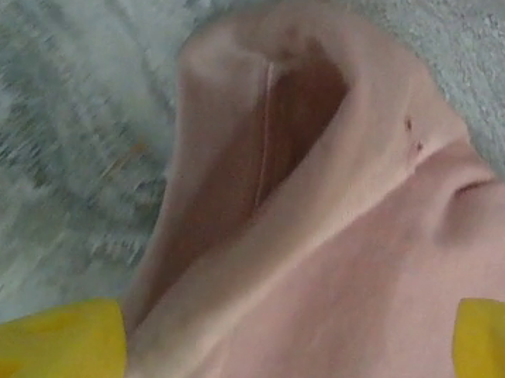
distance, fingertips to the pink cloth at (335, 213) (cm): 3
